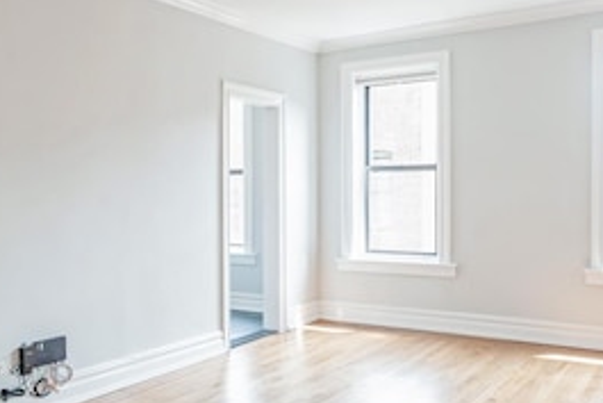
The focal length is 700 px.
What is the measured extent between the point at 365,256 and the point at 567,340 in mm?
1897

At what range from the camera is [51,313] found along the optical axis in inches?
156

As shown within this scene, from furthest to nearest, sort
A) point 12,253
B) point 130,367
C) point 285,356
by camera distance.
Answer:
point 285,356 > point 130,367 > point 12,253

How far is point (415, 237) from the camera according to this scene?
21.3 ft

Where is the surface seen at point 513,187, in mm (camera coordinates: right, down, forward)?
(1729, -115, 5874)

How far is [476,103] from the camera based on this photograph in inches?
236

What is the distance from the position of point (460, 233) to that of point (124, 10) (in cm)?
337

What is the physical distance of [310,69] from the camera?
6640mm

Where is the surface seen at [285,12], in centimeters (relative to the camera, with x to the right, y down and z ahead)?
(-14, -151, 554)

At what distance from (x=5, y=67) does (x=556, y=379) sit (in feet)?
12.9

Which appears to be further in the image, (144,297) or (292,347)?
(292,347)

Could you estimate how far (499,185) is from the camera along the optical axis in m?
5.93

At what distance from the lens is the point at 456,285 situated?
20.2 ft

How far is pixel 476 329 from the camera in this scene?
6.04 metres

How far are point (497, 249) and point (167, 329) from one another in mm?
2841

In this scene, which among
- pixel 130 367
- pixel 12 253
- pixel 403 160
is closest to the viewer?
pixel 12 253

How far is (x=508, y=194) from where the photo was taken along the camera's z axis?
5.89m

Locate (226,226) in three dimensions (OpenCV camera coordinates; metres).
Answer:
(-0.59, 0.19, 5.39)

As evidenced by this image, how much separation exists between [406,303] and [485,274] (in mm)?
778

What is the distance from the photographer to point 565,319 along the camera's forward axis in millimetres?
5680

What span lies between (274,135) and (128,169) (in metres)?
2.01

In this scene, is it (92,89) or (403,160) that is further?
(403,160)

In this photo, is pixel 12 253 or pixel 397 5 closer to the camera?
pixel 12 253
